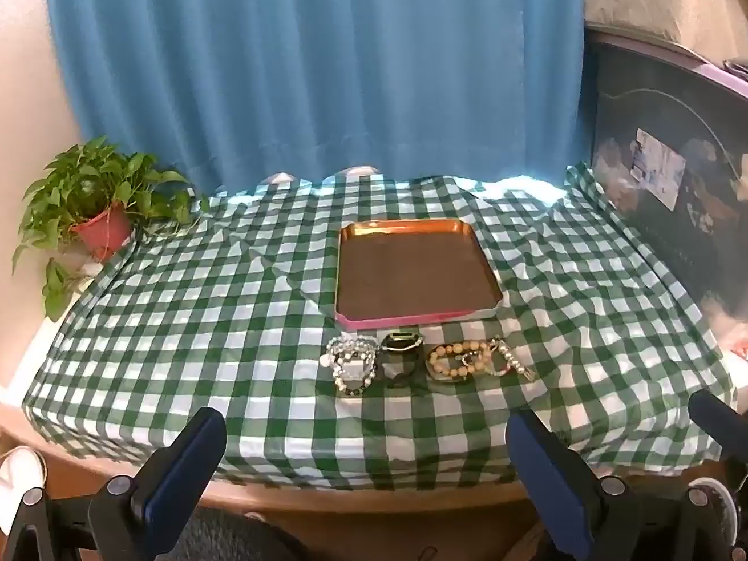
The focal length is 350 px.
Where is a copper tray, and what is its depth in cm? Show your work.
Pixel: (402, 272)
Endpoints: (338, 277), (489, 266)
Span in the image = √((489 - 338)² + (277 - 266)²) = 151 px
True span ≈ 25.9 cm
Depth = focal length · true span / span in the image = 350 · 25.9 / 151 = 60.0 cm
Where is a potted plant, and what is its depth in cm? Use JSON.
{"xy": [94, 192], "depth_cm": 56.4}
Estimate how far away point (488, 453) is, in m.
0.366
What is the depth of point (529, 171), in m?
0.737
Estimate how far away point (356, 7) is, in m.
0.519
